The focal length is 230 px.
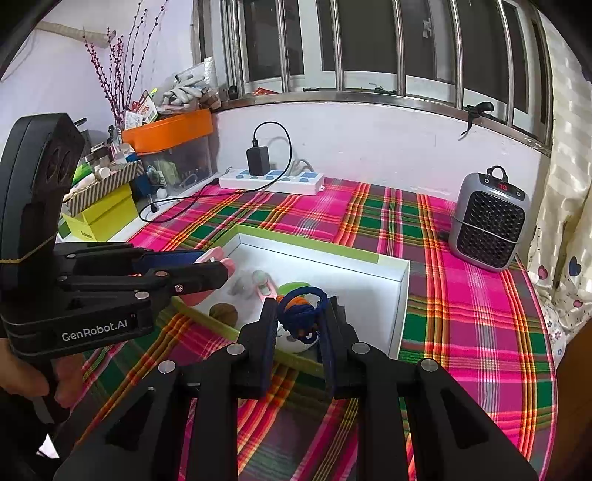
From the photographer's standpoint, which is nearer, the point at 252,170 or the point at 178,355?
the point at 178,355

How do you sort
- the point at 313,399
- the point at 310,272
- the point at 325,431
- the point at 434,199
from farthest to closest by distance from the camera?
1. the point at 434,199
2. the point at 310,272
3. the point at 313,399
4. the point at 325,431

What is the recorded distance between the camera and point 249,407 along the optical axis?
15.8 centimetres

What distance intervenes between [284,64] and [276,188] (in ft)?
1.080

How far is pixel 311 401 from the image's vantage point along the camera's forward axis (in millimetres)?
161

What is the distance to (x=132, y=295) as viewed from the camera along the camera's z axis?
8.0 cm

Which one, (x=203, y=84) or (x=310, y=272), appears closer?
(x=310, y=272)

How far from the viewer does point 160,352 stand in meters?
0.198

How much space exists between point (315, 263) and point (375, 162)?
1.093 ft

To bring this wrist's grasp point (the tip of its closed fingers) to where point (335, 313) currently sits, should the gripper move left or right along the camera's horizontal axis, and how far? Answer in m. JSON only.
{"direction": "right", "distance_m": 0.018}

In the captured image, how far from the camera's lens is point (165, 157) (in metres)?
0.488

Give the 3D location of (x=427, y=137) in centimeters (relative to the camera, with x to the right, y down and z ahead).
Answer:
(29.4, -24.6, 39.7)

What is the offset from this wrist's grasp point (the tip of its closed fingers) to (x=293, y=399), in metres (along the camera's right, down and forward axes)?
(-0.002, 0.093, 0.034)

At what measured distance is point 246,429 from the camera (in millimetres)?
141

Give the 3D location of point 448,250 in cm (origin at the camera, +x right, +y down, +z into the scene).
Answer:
(24.6, 0.4, 30.4)

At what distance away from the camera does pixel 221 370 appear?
0.217 feet

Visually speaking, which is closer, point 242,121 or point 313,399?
point 313,399

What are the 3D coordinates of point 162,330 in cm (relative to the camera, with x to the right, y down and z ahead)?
(-15.5, 9.6, 22.1)

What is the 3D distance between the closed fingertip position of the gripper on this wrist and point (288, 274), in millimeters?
156

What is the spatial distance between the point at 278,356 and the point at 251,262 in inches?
6.03

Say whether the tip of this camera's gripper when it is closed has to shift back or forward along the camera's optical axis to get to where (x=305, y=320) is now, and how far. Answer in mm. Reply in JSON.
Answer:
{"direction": "back", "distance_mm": 19}

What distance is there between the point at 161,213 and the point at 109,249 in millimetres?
398

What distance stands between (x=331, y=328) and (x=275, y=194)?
1.402 feet

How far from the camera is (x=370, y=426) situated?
0.145 feet

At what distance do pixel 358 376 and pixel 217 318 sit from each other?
177mm

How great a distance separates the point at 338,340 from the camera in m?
0.084

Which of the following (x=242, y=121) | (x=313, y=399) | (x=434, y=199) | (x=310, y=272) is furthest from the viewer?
(x=242, y=121)
